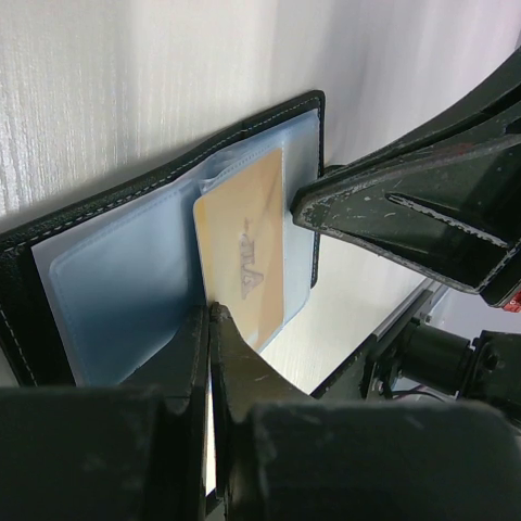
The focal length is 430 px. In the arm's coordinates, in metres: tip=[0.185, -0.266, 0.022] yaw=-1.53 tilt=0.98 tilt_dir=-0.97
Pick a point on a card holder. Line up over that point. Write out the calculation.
Card holder: at (0, 266)
Spot straight below the gripper: (181, 303)
Offset right in the image ≈ -0.062 m
Offset up in the image ≈ 0.039 m
Image right, in the arm's axes = (cos(yaw), sin(yaw)) = (cos(-1.53), sin(-1.53)) = (0.041, -0.999)
Image up, in the arm's axes = (-sin(yaw), cos(yaw)) = (0.999, 0.041)
Move = offset right × image right + offset up × image up = -0.062 × (0.041, -0.999) + 0.039 × (0.999, 0.041) = (0.036, 0.064) m
New position = tip + move = (0.185, -0.266) + (0.036, 0.064) = (0.221, -0.202) m
Distance to move = √(0.036² + 0.064²) = 0.073 m
Lined up to begin with (within 0.02 m)? 0.073 ≥ 0.02, so no
